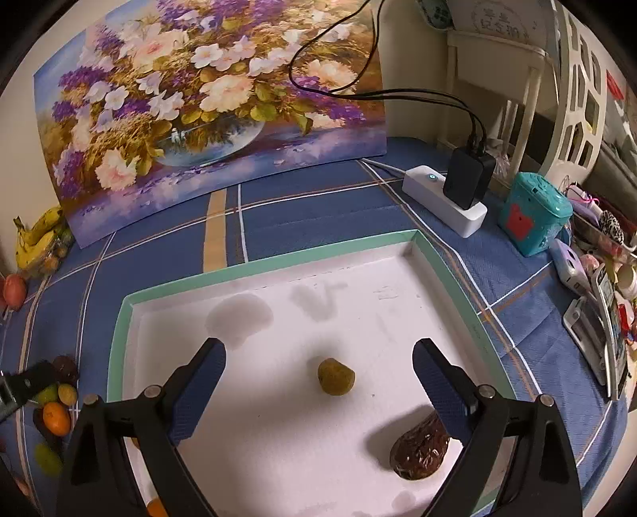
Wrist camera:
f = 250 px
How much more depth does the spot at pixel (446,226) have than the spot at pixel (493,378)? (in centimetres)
12.9
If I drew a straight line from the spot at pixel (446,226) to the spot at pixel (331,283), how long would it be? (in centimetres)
16.5
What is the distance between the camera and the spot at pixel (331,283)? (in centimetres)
21.5
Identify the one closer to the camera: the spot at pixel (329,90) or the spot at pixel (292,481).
spot at pixel (292,481)
